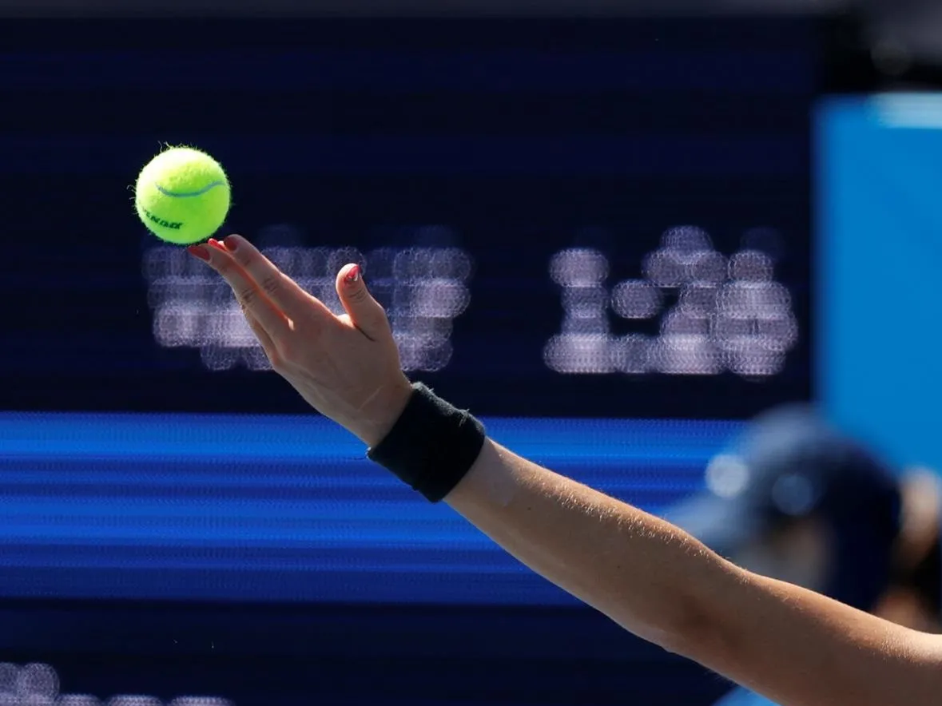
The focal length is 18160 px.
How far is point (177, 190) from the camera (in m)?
10.952
